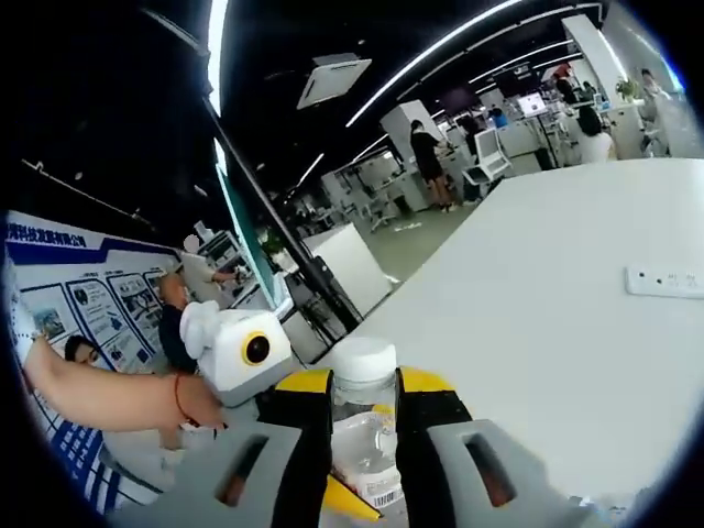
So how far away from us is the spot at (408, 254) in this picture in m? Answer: 2.79 m
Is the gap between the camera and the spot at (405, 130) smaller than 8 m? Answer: yes
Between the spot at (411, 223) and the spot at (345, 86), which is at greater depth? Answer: the spot at (411, 223)
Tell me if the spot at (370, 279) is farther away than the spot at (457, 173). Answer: no
